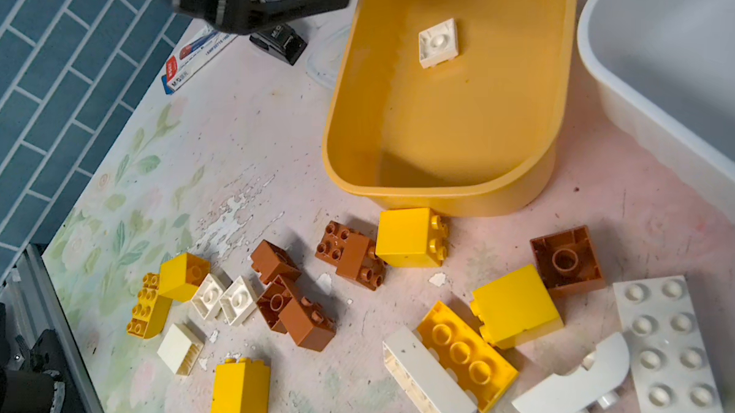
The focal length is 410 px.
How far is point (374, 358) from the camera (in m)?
0.304
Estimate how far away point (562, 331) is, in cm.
24.8
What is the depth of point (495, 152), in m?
0.307
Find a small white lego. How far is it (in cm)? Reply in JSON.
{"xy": [656, 310], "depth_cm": 21.2}
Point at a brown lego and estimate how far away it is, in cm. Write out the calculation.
Pixel: (566, 264)
Edges: (538, 272), (595, 255)
Apparent span = √((595 - 538)² + (272 - 255)²) = 59 px
True span ≈ 3.5 cm
Distance = focal length × true span / apparent span = 410 × 3.5 / 59 = 24.3 cm
